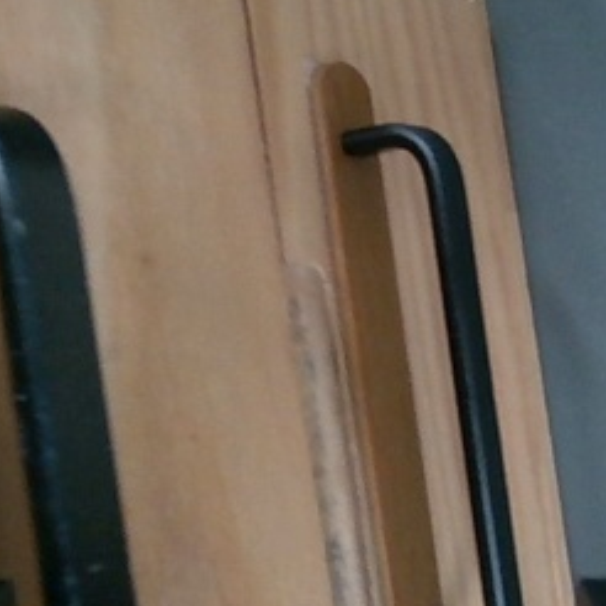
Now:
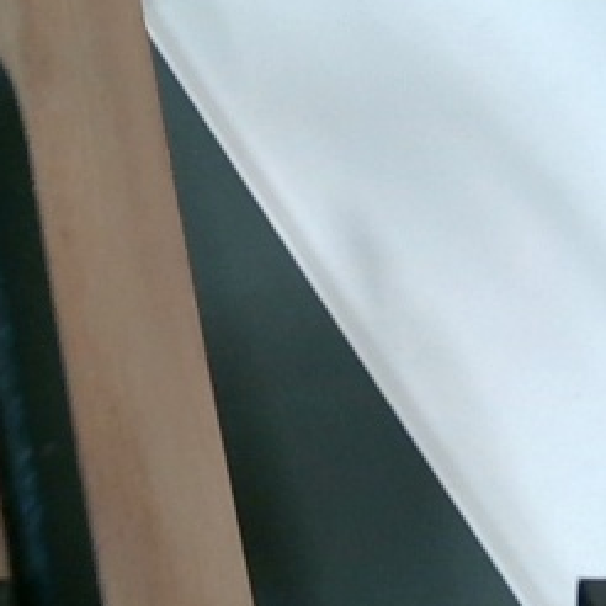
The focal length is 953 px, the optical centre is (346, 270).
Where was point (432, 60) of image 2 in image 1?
out of view
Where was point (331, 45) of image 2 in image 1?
out of view
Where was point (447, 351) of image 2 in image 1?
out of view
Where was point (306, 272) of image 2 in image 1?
out of view
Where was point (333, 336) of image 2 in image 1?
out of view
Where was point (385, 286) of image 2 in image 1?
out of view
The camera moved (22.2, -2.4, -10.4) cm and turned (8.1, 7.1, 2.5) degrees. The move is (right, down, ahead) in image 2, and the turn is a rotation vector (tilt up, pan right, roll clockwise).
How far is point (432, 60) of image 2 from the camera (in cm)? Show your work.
Match in image 1: out of view, so can't triangulate
Estimated depth ≈ 38.7 cm
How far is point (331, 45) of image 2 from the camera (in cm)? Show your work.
Match in image 1: out of view, so can't triangulate
Estimated depth ≈ 40.7 cm
